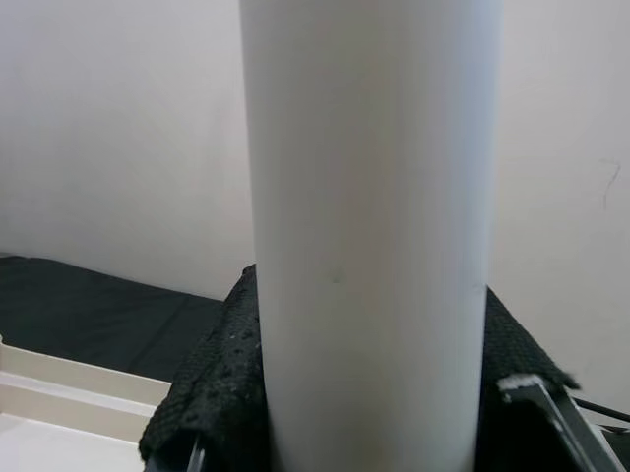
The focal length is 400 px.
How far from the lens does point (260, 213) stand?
6.4 centimetres

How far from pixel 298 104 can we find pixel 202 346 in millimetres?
42

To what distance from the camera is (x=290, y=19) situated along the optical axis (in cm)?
5.5

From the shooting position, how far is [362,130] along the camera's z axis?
0.175 ft

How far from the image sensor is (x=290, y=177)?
0.058 meters

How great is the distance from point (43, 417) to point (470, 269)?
489mm

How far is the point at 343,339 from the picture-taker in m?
0.059

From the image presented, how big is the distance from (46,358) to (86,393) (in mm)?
72

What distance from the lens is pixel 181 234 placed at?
746 millimetres

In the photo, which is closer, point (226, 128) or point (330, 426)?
point (330, 426)

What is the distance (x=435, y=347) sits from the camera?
60 mm

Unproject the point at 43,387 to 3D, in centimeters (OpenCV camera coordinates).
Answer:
(-29.0, 15.8, 41.6)

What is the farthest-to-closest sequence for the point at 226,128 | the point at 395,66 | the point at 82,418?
1. the point at 226,128
2. the point at 82,418
3. the point at 395,66

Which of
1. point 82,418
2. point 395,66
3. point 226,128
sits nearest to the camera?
point 395,66

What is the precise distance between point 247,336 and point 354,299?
0.020 m

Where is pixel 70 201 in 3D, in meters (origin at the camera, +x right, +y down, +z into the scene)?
(-0.472, -0.069, 0.749)

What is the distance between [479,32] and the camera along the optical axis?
0.181 ft

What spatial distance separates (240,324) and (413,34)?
0.051m

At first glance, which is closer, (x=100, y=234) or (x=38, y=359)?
(x=38, y=359)

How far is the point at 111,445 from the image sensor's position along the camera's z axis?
0.388 metres

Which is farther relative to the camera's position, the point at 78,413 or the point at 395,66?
the point at 78,413

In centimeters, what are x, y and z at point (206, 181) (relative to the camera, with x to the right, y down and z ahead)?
(-20.4, -10.0, 71.4)
